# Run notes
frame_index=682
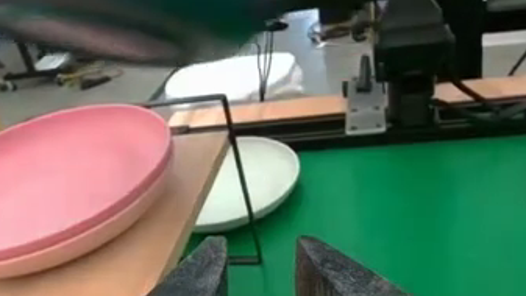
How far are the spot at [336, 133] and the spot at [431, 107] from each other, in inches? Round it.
5 in

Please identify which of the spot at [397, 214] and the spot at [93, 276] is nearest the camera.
the spot at [93, 276]

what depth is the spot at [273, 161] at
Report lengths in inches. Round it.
26 in

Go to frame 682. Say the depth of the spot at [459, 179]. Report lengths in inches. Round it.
22 in

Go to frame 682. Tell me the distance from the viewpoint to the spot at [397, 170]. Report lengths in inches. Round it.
24 in

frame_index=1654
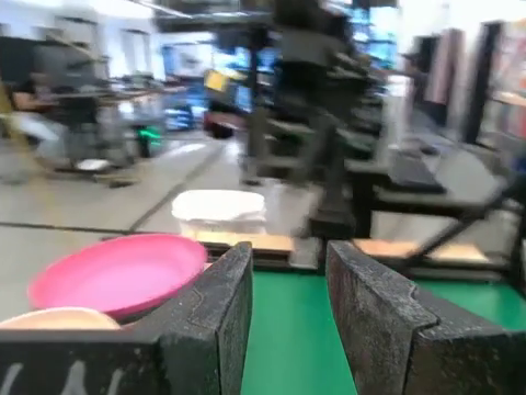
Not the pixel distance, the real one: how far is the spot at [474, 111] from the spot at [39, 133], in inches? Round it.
186 in

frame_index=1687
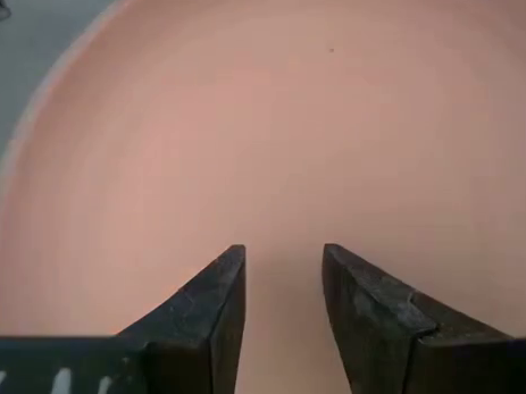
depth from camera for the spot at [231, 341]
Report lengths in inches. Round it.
3 in

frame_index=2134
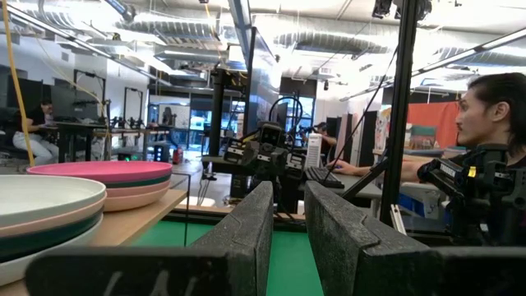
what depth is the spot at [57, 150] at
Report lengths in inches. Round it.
142 in

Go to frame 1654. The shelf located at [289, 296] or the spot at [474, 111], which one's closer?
the shelf located at [289, 296]

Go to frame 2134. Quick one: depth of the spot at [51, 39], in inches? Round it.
182 in

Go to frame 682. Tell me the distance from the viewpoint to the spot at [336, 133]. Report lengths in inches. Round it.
27 in

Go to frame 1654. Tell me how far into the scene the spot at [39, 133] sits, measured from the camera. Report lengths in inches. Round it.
150 in

